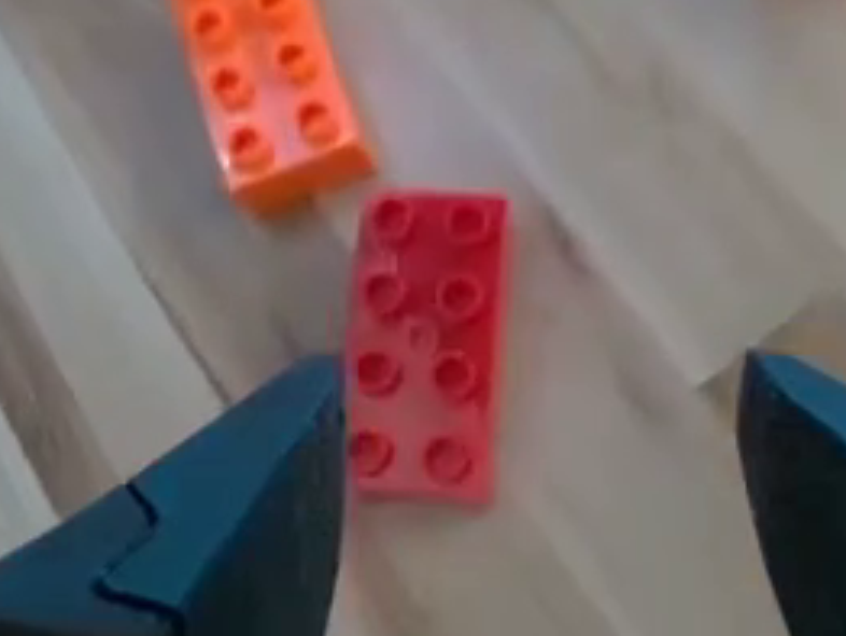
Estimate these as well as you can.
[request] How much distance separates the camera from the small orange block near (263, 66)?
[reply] Approximately 24.0 cm.
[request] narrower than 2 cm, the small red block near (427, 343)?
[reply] no
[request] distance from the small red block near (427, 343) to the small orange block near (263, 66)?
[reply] Estimated: 7.6 cm.
